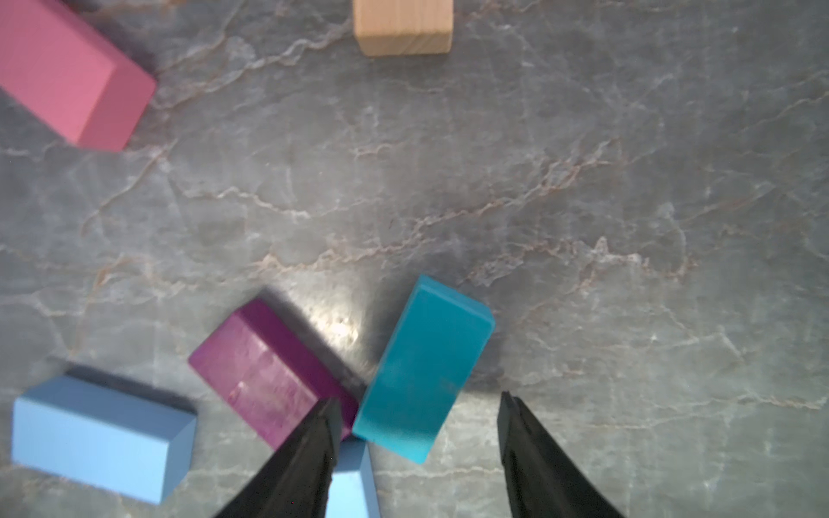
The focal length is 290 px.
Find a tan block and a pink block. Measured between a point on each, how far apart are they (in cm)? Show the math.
Tan block: at (398, 27), depth ≈ 8.5 cm
Pink block: at (87, 98), depth ≈ 8.9 cm
Difference in the image plane ≈ 9.7 cm
Depth difference = 8.9 − 8.5 = 0.4 cm
Straight-line distance = √(difference in the image plane² + depth difference²) = √(9.7² + 0.4²) = 9.7 cm
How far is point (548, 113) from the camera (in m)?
0.101
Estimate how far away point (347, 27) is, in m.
0.099
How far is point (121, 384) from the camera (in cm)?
12.3
